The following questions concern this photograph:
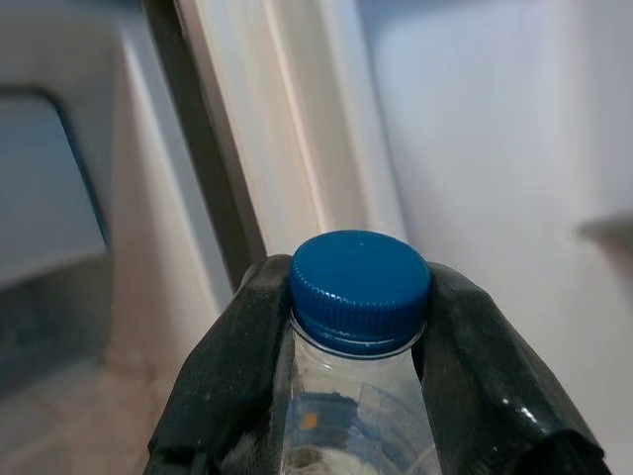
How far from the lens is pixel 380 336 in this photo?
0.245ft

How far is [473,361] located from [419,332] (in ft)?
0.061

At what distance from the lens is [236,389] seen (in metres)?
0.059

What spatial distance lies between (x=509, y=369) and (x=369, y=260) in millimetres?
33

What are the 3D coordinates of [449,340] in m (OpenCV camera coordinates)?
(0.022, 0.018, 0.069)

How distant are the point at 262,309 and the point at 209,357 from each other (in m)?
0.012

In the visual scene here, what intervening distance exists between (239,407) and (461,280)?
0.051 metres

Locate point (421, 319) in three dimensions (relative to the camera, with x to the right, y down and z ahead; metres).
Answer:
(0.020, 0.016, 0.079)

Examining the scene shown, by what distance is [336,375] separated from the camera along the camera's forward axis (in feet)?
0.268

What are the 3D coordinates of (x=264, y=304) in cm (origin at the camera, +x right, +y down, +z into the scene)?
(-1.0, 1.2, 7.2)

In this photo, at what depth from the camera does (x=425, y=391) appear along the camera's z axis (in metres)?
0.084

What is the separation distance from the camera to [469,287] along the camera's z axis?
81mm

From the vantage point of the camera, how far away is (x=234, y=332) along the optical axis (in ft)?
0.220

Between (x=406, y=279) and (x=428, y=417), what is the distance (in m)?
0.030

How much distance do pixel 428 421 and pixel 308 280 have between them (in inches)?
1.59

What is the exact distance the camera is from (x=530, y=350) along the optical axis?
2.77 inches

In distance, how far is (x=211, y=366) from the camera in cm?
6.3

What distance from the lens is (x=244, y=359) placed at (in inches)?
2.45
